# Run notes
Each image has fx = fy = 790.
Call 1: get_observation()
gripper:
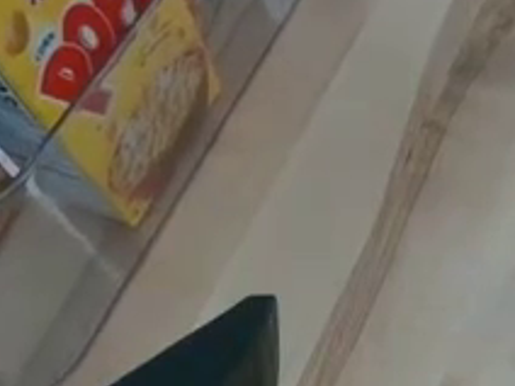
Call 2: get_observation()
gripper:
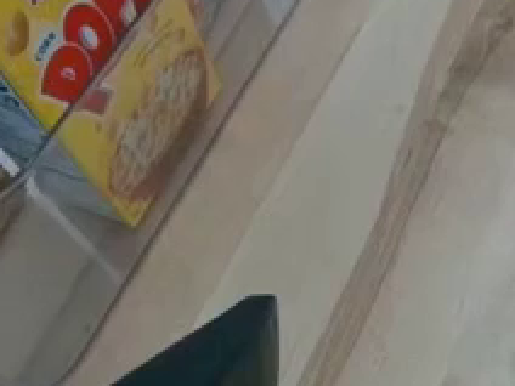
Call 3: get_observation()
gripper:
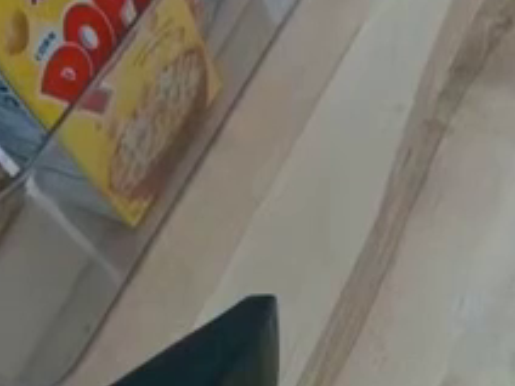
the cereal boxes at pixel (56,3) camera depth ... 238 millimetres
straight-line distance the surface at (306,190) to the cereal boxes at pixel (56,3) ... 112 millimetres
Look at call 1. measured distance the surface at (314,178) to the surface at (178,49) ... 69 millimetres
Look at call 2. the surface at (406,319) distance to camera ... 263 millimetres
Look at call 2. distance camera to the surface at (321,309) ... 273 millimetres
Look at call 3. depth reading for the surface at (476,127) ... 295 millimetres
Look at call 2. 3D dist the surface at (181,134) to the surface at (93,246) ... 53 millimetres
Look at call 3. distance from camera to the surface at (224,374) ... 83 millimetres
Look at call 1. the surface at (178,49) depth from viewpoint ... 292 millimetres
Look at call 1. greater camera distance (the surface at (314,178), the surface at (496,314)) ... the surface at (314,178)
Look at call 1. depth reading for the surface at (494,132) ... 293 millimetres
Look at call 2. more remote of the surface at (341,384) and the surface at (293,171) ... the surface at (293,171)
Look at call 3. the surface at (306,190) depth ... 300 millimetres
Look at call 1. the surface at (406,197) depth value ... 287 millimetres
